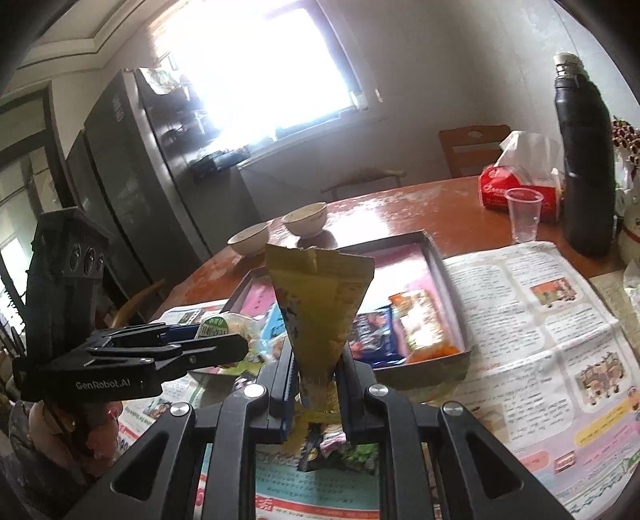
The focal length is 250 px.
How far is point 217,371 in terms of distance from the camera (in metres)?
0.233

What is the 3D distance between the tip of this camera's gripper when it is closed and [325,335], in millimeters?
45

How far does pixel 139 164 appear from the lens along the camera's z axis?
0.771m

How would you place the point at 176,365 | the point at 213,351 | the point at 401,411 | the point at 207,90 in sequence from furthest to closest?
1. the point at 207,90
2. the point at 213,351
3. the point at 176,365
4. the point at 401,411

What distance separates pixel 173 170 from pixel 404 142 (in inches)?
45.76

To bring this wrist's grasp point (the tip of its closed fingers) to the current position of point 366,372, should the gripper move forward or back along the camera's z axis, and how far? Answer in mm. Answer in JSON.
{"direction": "back", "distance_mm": 39}

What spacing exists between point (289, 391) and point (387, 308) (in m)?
0.175

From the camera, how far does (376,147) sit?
117.4cm

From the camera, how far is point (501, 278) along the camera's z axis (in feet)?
0.810

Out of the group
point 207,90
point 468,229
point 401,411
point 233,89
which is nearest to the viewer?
point 401,411

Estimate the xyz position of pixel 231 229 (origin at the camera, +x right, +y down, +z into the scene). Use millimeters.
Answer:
(-455, -263, 1221)

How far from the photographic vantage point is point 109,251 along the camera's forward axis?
3.775 ft

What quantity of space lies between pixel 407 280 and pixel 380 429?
0.256 meters

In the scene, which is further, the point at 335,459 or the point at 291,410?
the point at 335,459

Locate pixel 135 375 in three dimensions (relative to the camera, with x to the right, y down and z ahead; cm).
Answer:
(-8.7, 4.6, 8.7)

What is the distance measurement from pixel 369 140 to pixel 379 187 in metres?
0.272

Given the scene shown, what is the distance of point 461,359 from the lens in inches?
6.25

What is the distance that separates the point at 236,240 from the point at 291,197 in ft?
2.942

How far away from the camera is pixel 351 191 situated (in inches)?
51.60

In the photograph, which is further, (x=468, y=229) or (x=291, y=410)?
(x=468, y=229)

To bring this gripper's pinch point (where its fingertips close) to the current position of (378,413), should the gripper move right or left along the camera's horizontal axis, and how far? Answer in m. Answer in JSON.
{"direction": "right", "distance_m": 0.019}

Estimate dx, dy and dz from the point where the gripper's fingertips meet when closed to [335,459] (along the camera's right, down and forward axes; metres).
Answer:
(0.012, 0.093, 0.013)

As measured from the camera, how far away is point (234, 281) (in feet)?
1.726

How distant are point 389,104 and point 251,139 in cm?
84.8

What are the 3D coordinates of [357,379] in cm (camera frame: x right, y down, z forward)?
(1.5, 3.8, 8.7)

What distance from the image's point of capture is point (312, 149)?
1257mm

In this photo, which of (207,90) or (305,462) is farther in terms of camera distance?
(207,90)
